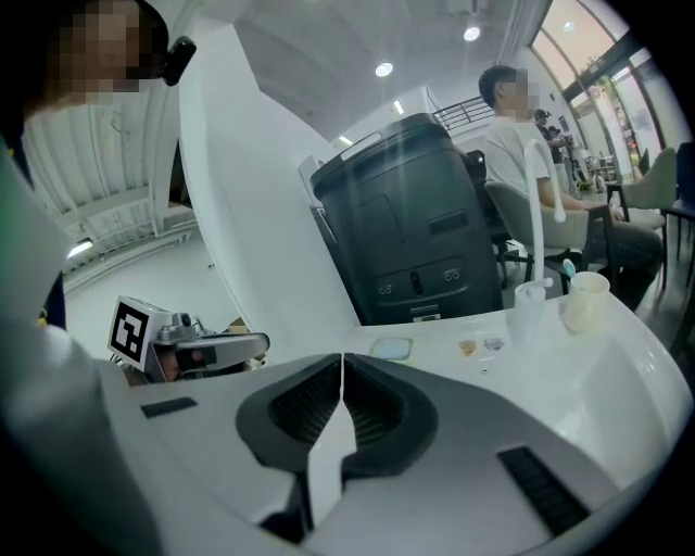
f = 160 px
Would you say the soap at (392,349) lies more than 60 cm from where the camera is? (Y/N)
N
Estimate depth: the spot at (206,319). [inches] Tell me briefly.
The z-distance from the camera to the spot at (206,319) is 106.2 in.
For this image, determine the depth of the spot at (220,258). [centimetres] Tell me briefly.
The spot at (220,258) appears at a camera distance of 37.5 cm.
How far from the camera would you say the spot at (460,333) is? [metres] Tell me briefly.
From the lens, the spot at (460,333) is about 0.320 m away.
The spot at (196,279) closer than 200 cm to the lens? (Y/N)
N
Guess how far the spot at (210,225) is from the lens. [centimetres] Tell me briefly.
The spot at (210,225) appears at a camera distance of 35.0 cm.
